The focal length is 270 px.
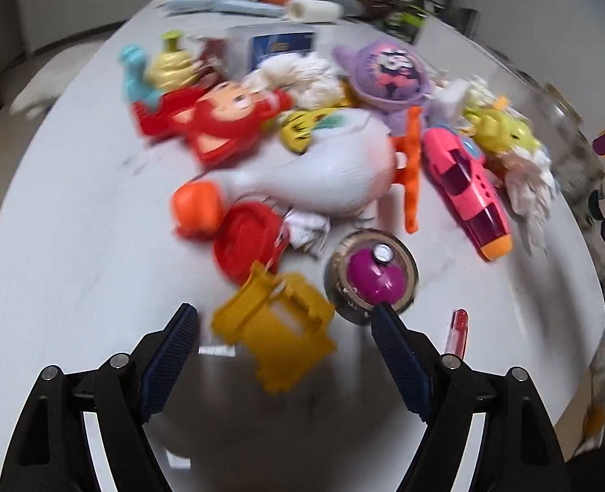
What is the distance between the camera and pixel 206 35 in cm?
27.5

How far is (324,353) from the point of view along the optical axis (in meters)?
0.111

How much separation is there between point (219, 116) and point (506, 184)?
27.0 cm

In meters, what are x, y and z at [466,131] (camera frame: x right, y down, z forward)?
(0.162, -0.110, 0.212)

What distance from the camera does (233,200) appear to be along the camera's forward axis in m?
0.117

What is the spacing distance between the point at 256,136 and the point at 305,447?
174 mm

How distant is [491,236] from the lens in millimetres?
165

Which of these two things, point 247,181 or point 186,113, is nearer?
point 247,181

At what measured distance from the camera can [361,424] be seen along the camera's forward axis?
0.110 m

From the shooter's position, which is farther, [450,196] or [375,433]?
[450,196]

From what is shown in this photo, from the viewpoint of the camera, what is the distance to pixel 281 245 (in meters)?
0.121

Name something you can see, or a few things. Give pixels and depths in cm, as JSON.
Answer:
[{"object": "crumpled paper", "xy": [305, 230], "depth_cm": 12.6}]

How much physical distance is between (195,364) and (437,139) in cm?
22.1

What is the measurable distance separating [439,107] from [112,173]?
259 mm

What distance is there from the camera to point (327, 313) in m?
0.116

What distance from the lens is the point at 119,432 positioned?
0.041m

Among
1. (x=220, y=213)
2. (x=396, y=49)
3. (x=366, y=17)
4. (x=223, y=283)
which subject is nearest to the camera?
(x=220, y=213)

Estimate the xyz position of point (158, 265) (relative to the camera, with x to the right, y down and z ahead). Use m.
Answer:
(-0.074, 0.011, 0.125)
